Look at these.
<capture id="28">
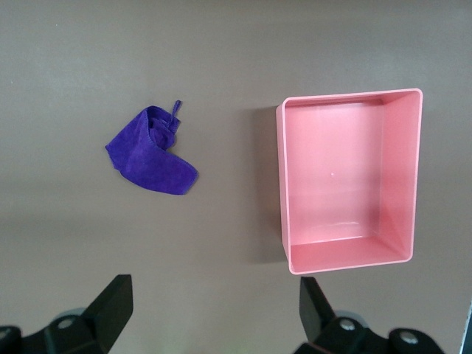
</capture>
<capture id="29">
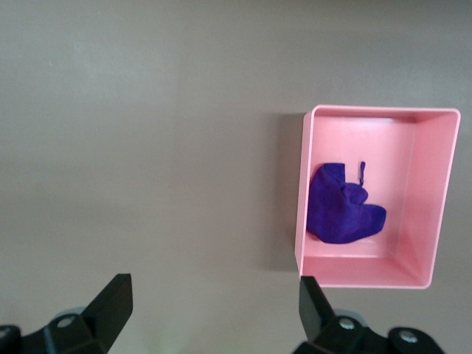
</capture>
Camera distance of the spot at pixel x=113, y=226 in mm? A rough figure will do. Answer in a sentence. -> The depth is 600 mm.
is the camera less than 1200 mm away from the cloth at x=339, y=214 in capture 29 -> yes
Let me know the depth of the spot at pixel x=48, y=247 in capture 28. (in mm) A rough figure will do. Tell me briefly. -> Roughly 590 mm from the viewpoint.
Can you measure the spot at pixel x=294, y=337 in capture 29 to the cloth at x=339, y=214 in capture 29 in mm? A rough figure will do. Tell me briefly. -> Somewhere around 320 mm.
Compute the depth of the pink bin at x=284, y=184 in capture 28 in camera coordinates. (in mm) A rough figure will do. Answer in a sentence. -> I'd say 513 mm.
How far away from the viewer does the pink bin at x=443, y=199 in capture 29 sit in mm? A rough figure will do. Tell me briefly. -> Maybe 490 mm.
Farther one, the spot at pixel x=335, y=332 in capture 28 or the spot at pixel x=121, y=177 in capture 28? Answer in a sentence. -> It's the spot at pixel x=121, y=177 in capture 28.
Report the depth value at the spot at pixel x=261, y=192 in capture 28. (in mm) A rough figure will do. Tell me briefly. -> 595 mm.
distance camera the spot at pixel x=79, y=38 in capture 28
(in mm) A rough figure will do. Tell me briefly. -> About 513 mm.
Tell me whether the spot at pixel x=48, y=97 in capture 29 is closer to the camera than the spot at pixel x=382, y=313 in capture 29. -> yes
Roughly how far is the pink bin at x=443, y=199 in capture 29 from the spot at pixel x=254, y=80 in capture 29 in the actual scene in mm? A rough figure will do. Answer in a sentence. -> My estimate is 398 mm.
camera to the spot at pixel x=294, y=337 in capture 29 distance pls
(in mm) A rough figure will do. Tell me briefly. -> About 649 mm from the camera.
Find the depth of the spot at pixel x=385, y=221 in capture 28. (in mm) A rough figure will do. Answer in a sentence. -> I'd say 614 mm.
